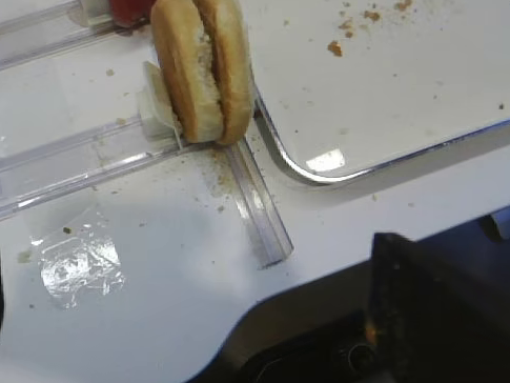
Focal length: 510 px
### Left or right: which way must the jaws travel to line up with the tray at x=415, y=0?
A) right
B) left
A) right

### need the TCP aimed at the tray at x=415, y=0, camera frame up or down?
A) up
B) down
A) up

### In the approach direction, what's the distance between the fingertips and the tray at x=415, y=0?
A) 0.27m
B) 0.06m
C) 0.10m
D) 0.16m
A) 0.27m

